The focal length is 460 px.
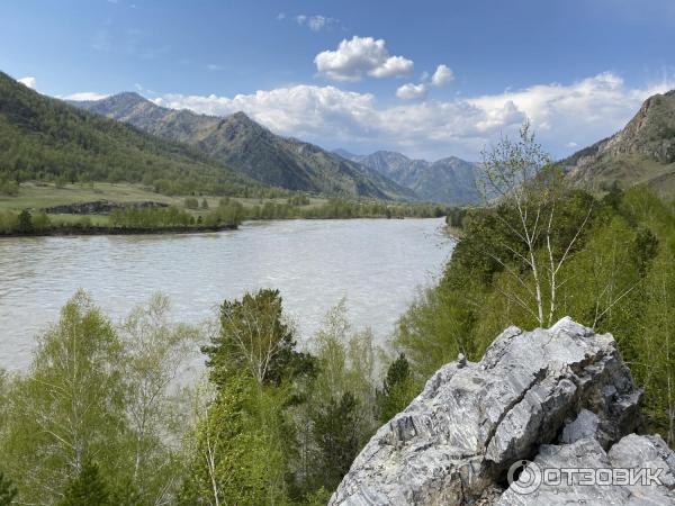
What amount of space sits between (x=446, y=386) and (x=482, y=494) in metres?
3.68

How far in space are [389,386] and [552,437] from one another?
67.8ft

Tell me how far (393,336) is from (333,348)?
13286mm

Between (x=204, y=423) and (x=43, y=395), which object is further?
(x=43, y=395)

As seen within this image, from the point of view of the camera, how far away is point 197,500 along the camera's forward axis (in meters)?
23.3

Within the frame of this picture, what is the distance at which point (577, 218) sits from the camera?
4850cm

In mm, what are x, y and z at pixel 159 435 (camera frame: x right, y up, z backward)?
(-12042, -12346, -30828)

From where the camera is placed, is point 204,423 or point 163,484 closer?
point 204,423

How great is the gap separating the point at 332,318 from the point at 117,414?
1721 centimetres

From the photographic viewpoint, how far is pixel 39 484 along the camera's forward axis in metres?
24.7

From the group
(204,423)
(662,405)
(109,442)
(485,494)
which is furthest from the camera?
(109,442)

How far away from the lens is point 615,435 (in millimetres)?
14141

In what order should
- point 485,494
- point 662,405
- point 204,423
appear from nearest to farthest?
point 485,494 → point 204,423 → point 662,405

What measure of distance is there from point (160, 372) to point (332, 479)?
45.0 ft

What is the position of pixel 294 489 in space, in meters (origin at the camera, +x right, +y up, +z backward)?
(-2.69, -14.72, -28.38)

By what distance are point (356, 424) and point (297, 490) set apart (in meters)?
6.19

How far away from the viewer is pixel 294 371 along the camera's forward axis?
32.6 m

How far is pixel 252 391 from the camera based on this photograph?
90.6 ft

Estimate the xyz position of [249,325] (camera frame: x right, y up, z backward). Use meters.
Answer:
(-6.03, -4.95, -31.16)

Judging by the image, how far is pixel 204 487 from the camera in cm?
1914

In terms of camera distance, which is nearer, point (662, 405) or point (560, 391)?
point (560, 391)

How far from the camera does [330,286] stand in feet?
259

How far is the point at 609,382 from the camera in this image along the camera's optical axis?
15.0 meters
